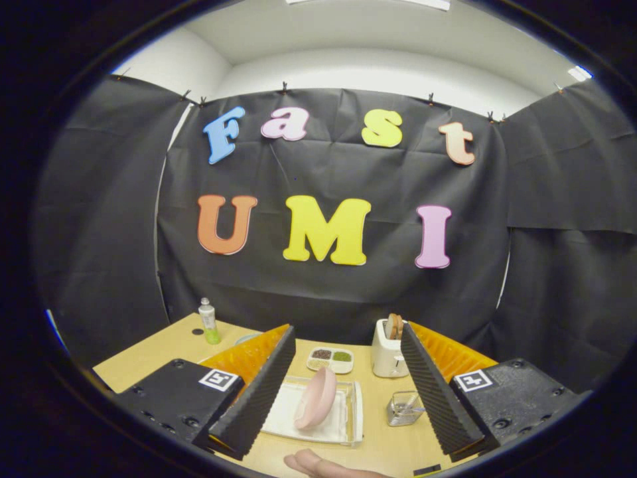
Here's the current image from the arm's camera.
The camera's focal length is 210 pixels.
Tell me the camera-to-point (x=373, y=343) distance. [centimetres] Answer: ~66.2 cm
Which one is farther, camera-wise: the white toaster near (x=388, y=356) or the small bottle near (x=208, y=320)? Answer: The small bottle
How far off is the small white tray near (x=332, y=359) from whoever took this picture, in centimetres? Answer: ~63.7 cm
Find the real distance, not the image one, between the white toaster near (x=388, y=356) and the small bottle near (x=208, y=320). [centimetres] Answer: ~62.3 cm
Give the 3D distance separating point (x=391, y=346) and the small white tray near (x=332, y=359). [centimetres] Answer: ~24.0 cm
